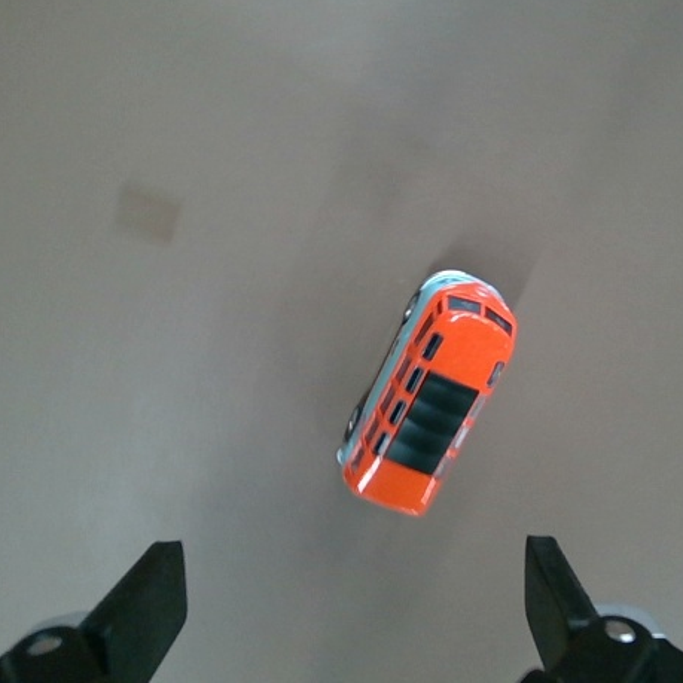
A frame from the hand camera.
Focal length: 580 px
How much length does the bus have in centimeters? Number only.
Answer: 12.3
